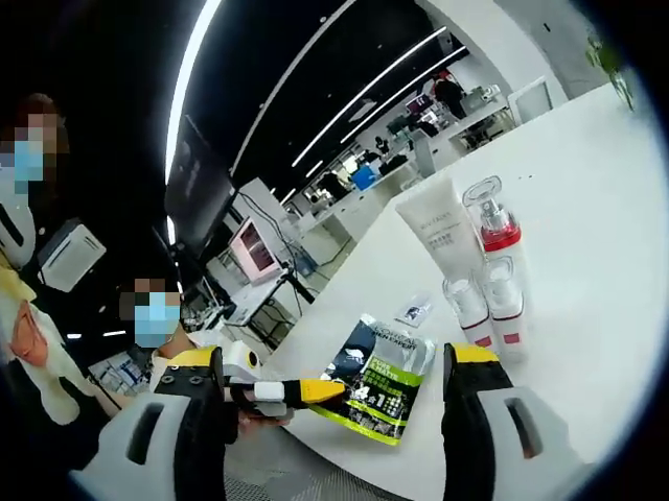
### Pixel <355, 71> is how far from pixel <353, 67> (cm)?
18.2 cm

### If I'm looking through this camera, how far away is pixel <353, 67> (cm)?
297.8 cm

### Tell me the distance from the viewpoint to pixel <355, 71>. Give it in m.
3.144 m

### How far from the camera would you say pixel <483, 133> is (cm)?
234.9 cm

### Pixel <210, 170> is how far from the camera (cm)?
60.0 cm

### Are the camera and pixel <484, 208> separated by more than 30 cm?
no

